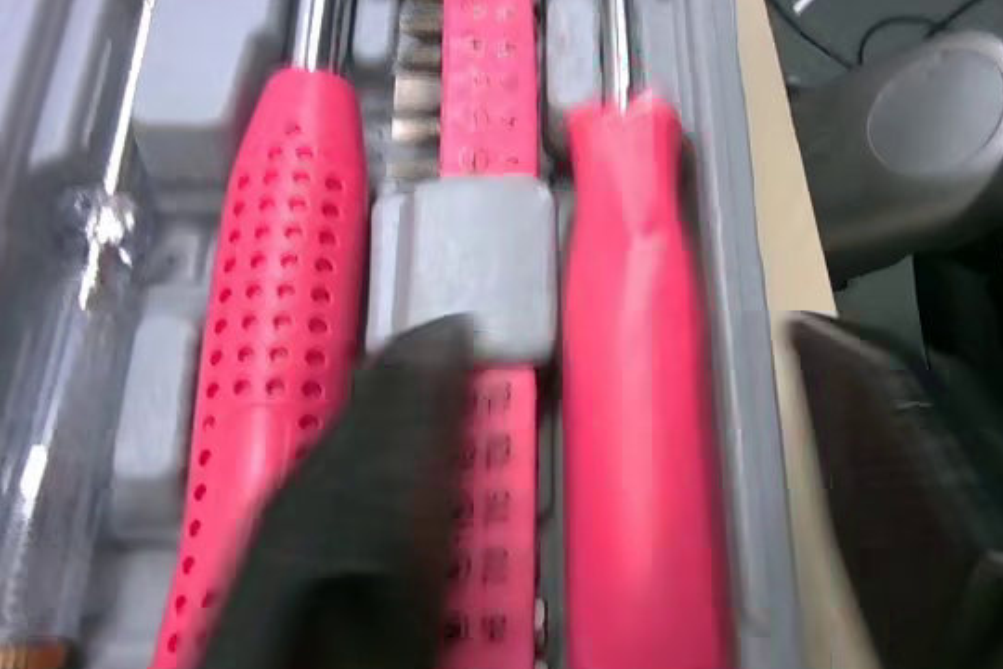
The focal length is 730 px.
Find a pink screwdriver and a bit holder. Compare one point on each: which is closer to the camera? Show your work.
Pink screwdriver: at (641, 508), depth ~ 8.7 cm
Bit holder: at (487, 119), depth ~ 11.9 cm
Compare the depths: 8.7 < 11.9
Closer to the camera: pink screwdriver
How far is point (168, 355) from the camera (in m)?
0.11
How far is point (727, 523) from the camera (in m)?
0.09
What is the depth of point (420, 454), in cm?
7.9
